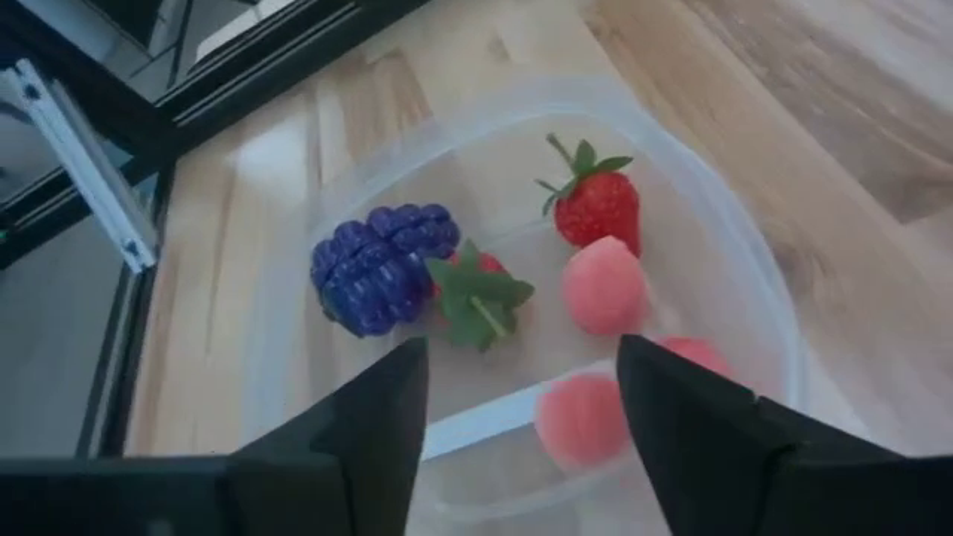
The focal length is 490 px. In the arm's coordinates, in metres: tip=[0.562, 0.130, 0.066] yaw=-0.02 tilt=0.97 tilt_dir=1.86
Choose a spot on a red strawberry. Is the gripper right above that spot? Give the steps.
Red strawberry: at (597, 201)
Going straight down, the gripper lands at: (578, 407)
Offset right in the image ~ 0.016 m
Offset up in the image ~ 0.066 m
Image right, in the arm's axes = (cos(yaw), sin(yaw)) = (cos(-0.02), sin(-0.02)) = (1.000, -0.020)
Image up, in the arm's axes = (-sin(yaw), cos(yaw)) = (0.020, 1.000)
Move = offset right * image right + offset up * image up = 0.016 * (1.000, -0.020) + 0.066 * (0.020, 1.000) = (0.017, 0.066) m
Goal = tip + move = (0.562, 0.130) + (0.017, 0.066) = (0.579, 0.196) m
Distance to move = sqrt(0.017**2 + 0.066**2) = 0.068 m
Lined up (within 0.02 m)? 0.068 >= 0.02, so no
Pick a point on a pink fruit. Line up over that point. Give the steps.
Pink fruit: at (603, 280)
Going straight down, the gripper lands at: (578, 407)
Offset right in the image ~ 0.013 m
Offset up in the image ~ 0.037 m
Image right, in the arm's axes = (cos(yaw), sin(yaw)) = (cos(-0.02), sin(-0.02)) = (1.000, -0.020)
Image up, in the arm's axes = (-sin(yaw), cos(yaw)) = (0.020, 1.000)
Move = offset right * image right + offset up * image up = 0.013 * (1.000, -0.020) + 0.037 * (0.020, 1.000) = (0.014, 0.037) m
Goal = tip + move = (0.562, 0.130) + (0.014, 0.037) = (0.576, 0.167) m
Distance to move = sqrt(0.014**2 + 0.037**2) = 0.040 m
Lined up before moving (within 0.02 m)? 0.040 >= 0.02, so no
